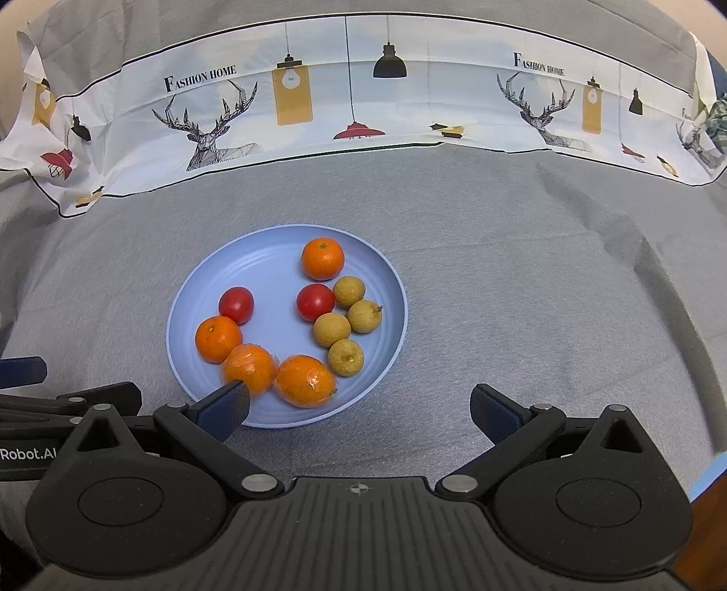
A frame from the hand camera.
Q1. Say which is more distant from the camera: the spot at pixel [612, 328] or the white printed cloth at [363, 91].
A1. the white printed cloth at [363, 91]

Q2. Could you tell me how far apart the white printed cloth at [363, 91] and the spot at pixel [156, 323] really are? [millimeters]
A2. 493 millimeters

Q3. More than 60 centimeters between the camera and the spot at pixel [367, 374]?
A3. no

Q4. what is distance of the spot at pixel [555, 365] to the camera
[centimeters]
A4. 25.6 centimeters

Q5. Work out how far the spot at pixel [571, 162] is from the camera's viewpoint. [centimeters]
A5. 46.6 centimeters

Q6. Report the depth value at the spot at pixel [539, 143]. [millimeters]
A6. 505 millimeters

